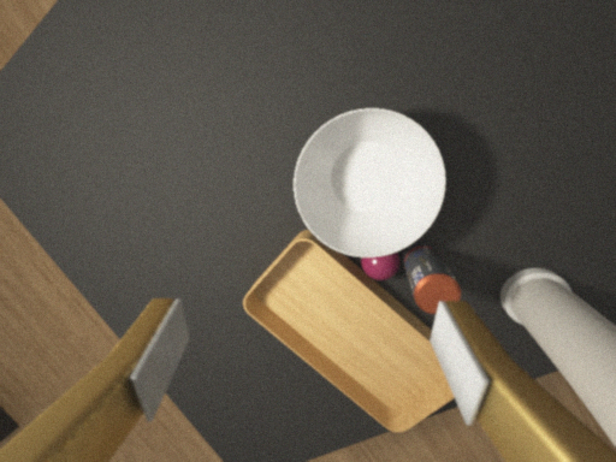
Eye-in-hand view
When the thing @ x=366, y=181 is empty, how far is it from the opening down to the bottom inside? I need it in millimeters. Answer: around 91 millimetres
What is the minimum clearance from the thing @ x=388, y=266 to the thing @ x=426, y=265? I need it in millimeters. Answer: around 7 millimetres
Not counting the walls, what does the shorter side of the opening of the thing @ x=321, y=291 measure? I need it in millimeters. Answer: around 167 millimetres
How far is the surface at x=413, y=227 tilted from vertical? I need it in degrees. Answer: around 14°
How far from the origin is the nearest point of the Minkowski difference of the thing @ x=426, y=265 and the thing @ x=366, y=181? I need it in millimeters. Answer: around 32 millimetres
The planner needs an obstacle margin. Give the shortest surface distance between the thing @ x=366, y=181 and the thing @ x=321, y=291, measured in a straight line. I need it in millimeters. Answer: around 32 millimetres
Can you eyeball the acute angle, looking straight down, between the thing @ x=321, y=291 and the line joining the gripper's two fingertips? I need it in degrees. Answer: around 40°
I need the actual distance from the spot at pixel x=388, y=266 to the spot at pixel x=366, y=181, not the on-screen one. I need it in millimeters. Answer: around 131 millimetres
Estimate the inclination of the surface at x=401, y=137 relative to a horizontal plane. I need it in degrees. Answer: around 61°
